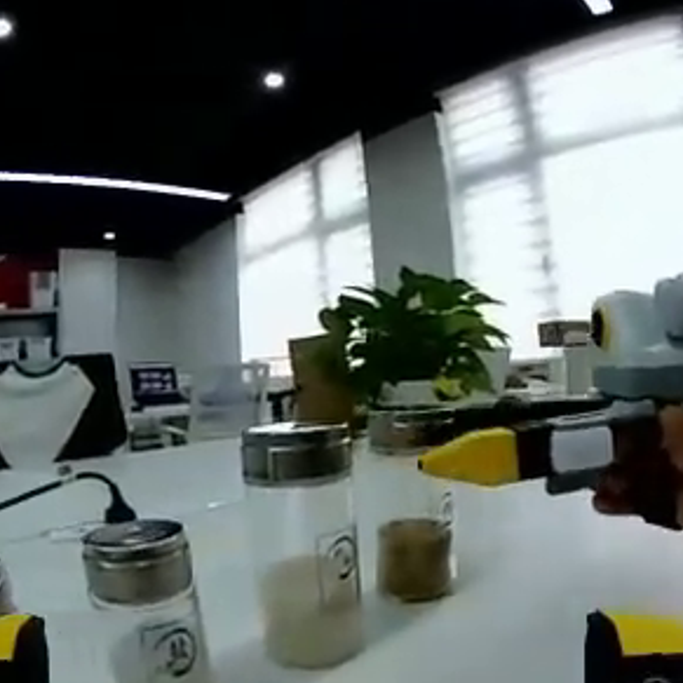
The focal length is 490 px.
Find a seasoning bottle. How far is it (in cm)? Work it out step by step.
Location: (296, 465)
Edge pixels: (252, 549), (355, 542)
Size in pixels = √((355 - 252)² + (549 - 542)²) = 103 px
True size ≈ 5.0 cm
Depth = focal length · true size / size in pixels = 490 · 5.0 / 103 = 23.8 cm
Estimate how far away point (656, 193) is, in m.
1.804
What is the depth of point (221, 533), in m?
0.474
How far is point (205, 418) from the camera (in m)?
2.500
